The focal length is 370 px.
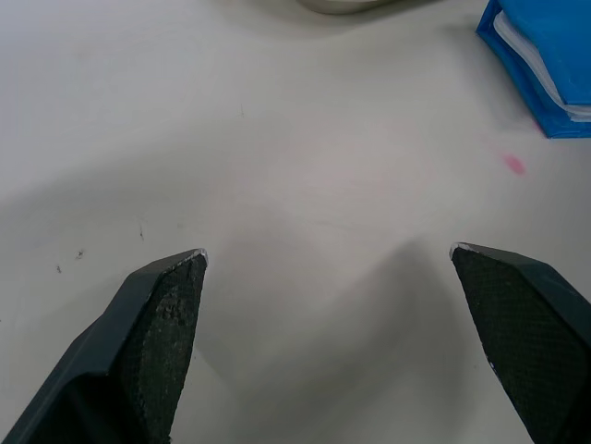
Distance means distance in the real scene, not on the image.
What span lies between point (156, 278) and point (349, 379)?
0.058 metres

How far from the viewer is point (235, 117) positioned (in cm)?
14.4

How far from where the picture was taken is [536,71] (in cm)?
14.9

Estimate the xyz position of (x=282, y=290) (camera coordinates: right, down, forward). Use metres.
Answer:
(-0.004, 0.020, 0.108)

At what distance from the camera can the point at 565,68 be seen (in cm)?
14.4

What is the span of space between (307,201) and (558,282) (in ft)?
0.247

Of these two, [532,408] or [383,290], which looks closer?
[532,408]

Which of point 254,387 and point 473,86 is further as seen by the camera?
point 473,86

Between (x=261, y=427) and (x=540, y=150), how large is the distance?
0.478 ft

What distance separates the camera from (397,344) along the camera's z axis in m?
0.102

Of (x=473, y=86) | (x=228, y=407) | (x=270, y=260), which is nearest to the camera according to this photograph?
(x=228, y=407)

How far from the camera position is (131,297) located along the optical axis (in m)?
0.067

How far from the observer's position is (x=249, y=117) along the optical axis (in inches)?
5.70

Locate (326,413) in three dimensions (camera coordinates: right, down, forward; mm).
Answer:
(8, 49, 93)

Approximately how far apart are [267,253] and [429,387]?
58 mm

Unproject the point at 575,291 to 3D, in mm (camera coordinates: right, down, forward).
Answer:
(51, 13, 66)

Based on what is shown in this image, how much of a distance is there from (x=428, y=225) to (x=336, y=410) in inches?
2.58

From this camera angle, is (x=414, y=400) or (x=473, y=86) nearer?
(x=414, y=400)

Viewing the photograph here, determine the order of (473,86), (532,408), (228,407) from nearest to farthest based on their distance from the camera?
(532,408), (228,407), (473,86)

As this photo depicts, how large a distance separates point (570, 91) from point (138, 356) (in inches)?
6.61

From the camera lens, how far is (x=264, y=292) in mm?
107

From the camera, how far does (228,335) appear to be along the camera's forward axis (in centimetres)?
10.0

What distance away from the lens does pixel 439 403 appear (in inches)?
3.68
